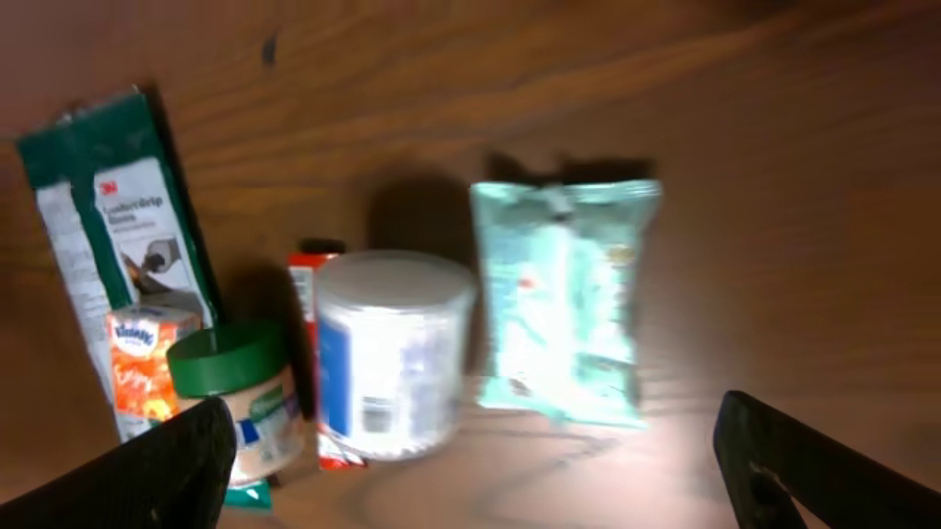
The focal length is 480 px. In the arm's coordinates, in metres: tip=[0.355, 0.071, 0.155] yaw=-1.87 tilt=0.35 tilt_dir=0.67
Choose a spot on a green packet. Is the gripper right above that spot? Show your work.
Green packet: at (560, 232)
Where the gripper would land: (552, 270)
Offset right in the image ≈ 0.003 m
Offset up in the image ≈ 0.019 m
Image right, in the arm's axes = (cos(yaw), sin(yaw)) = (cos(-1.87), sin(-1.87)) = (-0.295, -0.956)
Image up, in the arm's axes = (-sin(yaw), cos(yaw)) = (0.956, -0.295)
Move = offset right · image right + offset up · image up = 0.003 · (-0.295, -0.956) + 0.019 · (0.956, -0.295) = (0.017, -0.008) m
Goal = tip + move = (0.355, 0.071) + (0.017, -0.008) = (0.372, 0.063) m
Length of the move = √(0.017² + (-0.008)²) = 0.019 m
Lined up (within 0.02 m)? 0.019 < 0.02, so yes
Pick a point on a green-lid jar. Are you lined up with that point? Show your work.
Green-lid jar: at (227, 360)
Where the gripper would land: (552, 270)
Offset right in the image ≈ -0.173 m
Offset up in the image ≈ -0.060 m
Image right, in the arm's axes = (cos(yaw), sin(yaw)) = (cos(-1.87), sin(-1.87)) = (-0.295, -0.956)
Image up, in the arm's axes = (-sin(yaw), cos(yaw)) = (0.956, -0.295)
Move = offset right · image right + offset up · image up = -0.173 · (-0.295, -0.956) + (-0.060) · (0.956, -0.295) = (-0.006, 0.183) m
Goal = tip + move = (0.355, 0.071) + (-0.006, 0.183) = (0.349, 0.254) m
Length of the move = √((-0.006)² + 0.183²) = 0.183 m
Lined up (within 0.02 m)? 0.183 ≥ 0.02, so no
